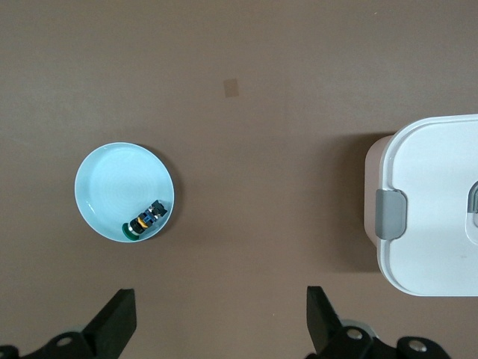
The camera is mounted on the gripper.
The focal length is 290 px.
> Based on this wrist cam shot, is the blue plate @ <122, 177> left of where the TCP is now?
yes
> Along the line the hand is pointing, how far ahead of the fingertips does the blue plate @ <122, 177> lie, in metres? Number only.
0.378
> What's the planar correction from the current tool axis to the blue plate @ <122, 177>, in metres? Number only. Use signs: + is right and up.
(-0.212, 0.039)
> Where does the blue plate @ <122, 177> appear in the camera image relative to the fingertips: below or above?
above
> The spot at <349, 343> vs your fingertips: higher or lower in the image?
lower
